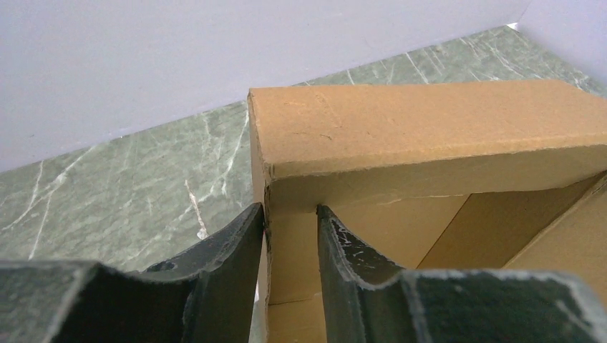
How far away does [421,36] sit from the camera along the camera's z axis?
25.22 inches

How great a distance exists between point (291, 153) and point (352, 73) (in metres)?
0.511

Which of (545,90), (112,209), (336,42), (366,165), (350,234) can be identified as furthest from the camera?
(336,42)

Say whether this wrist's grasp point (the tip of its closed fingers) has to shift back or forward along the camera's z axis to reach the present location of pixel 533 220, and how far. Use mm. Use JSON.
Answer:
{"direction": "forward", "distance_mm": 48}

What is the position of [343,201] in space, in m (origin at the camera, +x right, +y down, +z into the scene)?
(0.019, 0.013, 0.144)

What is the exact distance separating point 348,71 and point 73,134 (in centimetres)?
46.2

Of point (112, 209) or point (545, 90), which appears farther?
point (112, 209)

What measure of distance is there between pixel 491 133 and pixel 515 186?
4.4 cm

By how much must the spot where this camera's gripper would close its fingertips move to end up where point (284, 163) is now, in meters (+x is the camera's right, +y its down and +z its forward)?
(-0.001, -0.021, -0.031)

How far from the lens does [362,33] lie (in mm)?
555

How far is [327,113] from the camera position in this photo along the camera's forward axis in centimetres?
14.6

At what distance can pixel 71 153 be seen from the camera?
434mm

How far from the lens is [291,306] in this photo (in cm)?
31.2

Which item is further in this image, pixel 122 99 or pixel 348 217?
pixel 122 99

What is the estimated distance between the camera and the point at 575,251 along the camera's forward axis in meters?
0.188

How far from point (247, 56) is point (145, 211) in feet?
0.881

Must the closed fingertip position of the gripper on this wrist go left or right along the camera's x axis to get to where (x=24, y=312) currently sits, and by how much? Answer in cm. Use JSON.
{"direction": "left", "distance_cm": 2.2}

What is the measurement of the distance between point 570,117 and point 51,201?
1.688ft

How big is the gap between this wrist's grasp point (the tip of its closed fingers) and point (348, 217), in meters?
0.079

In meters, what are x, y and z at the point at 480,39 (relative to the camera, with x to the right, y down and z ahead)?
(0.408, -0.307, 0.700)

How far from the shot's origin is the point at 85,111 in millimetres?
413

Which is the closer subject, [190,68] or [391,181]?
[391,181]

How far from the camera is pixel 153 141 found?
17.95 inches

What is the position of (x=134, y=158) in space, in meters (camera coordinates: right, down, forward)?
(-0.238, -0.022, 0.436)

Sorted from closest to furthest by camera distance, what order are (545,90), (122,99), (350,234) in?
(350,234)
(545,90)
(122,99)

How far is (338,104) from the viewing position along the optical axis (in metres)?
0.152

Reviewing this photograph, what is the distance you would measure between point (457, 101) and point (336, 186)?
0.086 m
